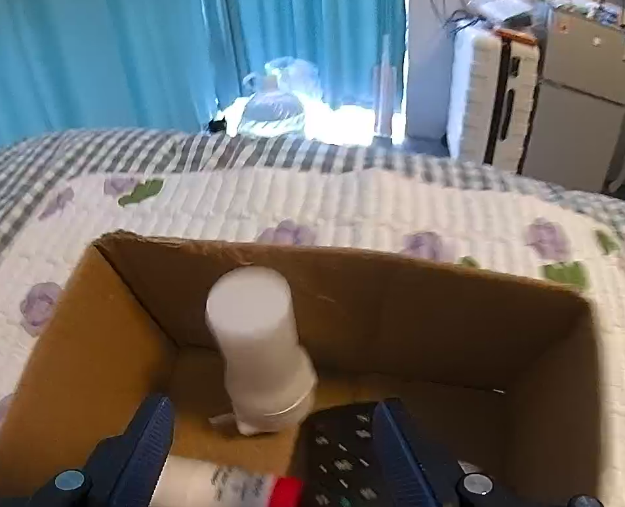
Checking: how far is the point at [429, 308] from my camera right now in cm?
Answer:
16.4cm
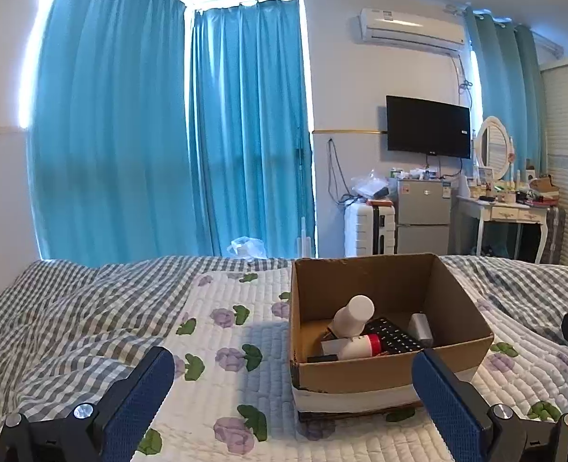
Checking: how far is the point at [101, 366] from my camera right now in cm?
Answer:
24.4cm
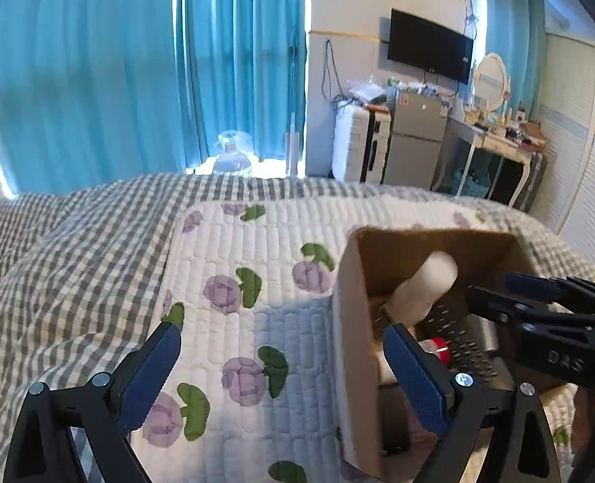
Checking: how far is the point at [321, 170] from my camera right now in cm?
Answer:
206.2cm
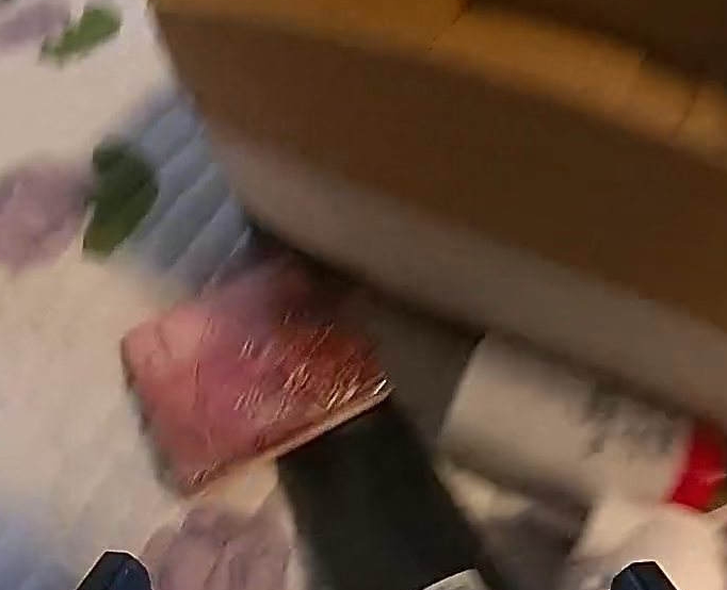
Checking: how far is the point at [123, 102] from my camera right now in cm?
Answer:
25.3cm
